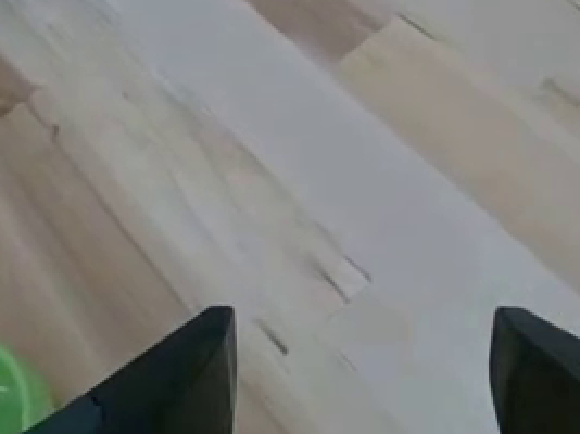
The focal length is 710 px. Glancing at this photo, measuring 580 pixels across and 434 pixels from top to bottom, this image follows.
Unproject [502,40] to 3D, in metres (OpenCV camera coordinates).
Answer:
(0.082, -0.068, 0.271)

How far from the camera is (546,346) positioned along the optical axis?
0.089 meters

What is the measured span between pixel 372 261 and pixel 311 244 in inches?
0.89

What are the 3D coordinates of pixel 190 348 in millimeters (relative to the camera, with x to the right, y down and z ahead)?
(-13, 17, 89)

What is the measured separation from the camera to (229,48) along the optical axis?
0.973 ft

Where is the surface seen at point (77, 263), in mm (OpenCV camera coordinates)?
(-79, 17, 264)

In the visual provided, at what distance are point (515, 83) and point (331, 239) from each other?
0.091m

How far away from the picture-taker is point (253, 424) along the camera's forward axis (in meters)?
0.223

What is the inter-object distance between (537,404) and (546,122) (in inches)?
7.25

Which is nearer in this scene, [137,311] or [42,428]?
[42,428]

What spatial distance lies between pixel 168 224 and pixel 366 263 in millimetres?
76

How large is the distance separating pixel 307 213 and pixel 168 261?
2.09 inches

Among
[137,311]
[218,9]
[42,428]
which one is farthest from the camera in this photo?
[218,9]

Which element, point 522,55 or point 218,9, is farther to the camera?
point 218,9

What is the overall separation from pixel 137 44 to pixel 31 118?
55 millimetres

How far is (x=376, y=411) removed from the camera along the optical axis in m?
0.217

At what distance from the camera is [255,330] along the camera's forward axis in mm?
237

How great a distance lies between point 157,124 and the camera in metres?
0.285

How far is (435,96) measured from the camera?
0.869ft

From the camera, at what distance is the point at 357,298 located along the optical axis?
0.235 m

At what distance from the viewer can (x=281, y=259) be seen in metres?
0.247

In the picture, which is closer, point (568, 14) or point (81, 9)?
point (568, 14)

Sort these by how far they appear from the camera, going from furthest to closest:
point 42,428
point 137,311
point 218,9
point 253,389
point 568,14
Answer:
point 218,9, point 568,14, point 137,311, point 253,389, point 42,428
